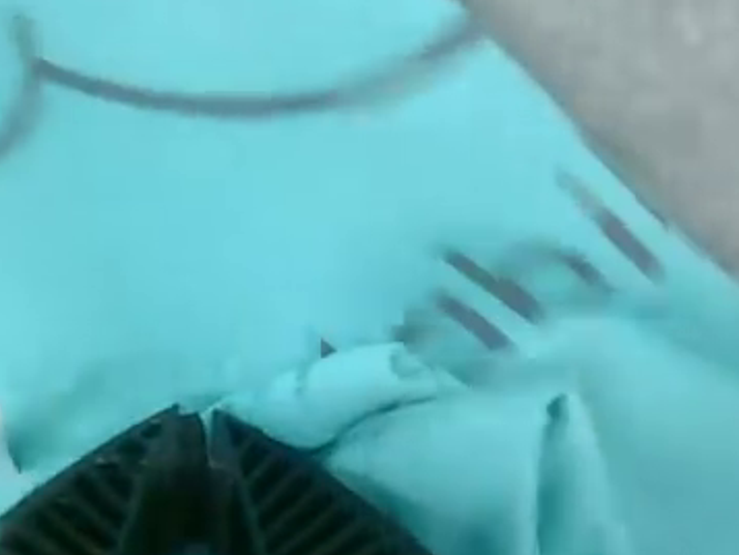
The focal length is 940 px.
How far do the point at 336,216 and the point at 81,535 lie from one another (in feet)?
0.168

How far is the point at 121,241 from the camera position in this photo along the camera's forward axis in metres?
0.121

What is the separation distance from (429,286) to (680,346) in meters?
0.035

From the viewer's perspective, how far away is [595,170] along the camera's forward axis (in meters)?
0.129

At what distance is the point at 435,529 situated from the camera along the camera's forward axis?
0.427ft

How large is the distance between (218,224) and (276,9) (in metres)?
0.028

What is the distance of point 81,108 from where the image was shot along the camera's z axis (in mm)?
116

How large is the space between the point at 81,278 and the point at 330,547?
49 millimetres

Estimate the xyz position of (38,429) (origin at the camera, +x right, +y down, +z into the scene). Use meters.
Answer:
(-0.046, 0.021, 0.126)

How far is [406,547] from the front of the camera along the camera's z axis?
103 mm

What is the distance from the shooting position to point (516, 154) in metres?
0.126

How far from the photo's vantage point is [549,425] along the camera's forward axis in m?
0.132

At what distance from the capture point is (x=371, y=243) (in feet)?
0.411

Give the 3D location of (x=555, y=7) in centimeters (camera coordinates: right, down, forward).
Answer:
(2.3, -3.4, 12.3)

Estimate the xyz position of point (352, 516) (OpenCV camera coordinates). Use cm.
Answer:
(-0.2, 2.7, 10.7)

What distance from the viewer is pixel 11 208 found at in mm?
118

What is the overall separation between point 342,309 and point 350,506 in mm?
28
